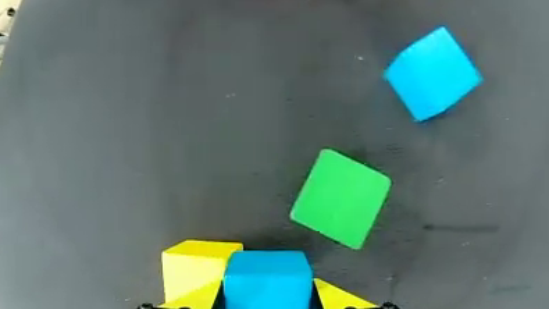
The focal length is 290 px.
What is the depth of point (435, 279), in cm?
13.1
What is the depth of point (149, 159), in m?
0.15
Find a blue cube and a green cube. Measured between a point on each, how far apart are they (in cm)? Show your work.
Blue cube: at (431, 74), depth ≈ 10.5 cm
Green cube: at (342, 196), depth ≈ 10.8 cm
Gap in the image plane ≈ 6.4 cm
Depth gap = 10.8 - 10.5 = 0.3 cm
Distance = √(gap in the image plane² + depth gap²) = √(6.4² + 0.3²) = 6.4 cm
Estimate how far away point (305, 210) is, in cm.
10.9
